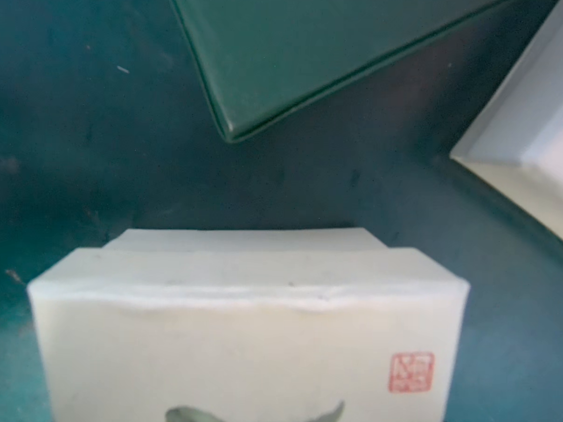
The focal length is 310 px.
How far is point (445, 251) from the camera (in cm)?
11.5
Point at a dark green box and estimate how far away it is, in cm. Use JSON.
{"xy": [287, 34], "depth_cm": 6.8}
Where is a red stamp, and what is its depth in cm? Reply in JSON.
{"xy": [411, 364], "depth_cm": 6.9}
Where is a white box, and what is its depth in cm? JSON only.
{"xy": [249, 359], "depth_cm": 6.9}
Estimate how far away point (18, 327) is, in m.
0.125
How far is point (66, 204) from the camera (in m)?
0.113
